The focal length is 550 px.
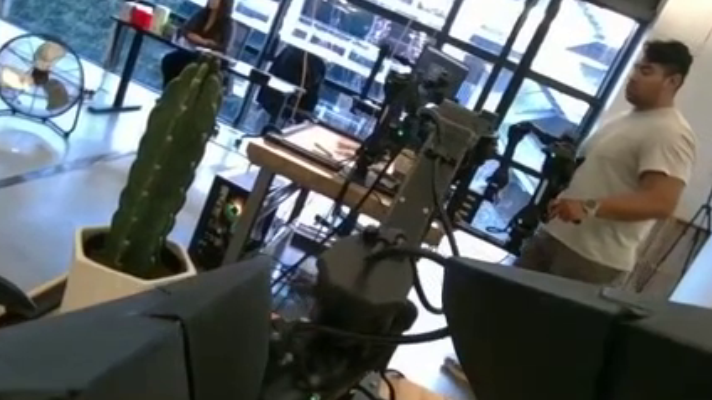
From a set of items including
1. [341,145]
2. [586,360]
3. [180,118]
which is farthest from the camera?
[341,145]

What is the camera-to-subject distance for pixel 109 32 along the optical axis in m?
4.537

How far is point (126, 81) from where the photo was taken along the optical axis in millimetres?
4375

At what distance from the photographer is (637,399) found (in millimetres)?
62

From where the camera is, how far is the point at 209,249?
2.475 metres

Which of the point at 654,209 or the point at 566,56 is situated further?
the point at 566,56

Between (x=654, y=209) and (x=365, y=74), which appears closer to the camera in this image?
(x=654, y=209)

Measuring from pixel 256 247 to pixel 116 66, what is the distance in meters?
2.904

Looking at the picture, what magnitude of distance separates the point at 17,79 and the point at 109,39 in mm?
1259

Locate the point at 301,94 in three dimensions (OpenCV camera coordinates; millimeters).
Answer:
(-428, -807, 4155)

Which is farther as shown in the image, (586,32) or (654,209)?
(586,32)

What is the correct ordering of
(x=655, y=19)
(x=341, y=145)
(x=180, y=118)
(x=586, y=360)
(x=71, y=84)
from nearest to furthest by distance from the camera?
(x=586, y=360), (x=180, y=118), (x=341, y=145), (x=71, y=84), (x=655, y=19)

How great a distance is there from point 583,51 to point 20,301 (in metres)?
4.675

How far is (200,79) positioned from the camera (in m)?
0.536

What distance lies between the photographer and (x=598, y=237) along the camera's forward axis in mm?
2214

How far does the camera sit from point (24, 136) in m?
3.253

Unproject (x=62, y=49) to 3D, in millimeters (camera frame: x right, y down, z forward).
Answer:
(-1976, -1013, 3478)

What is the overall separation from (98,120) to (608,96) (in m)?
4.055

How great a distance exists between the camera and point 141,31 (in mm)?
4077

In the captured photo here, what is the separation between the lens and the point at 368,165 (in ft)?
6.825

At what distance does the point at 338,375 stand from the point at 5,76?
3940 mm

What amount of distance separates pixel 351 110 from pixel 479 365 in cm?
424.6

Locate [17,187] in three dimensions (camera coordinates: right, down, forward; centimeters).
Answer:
(-175.2, -6.4, 266.3)
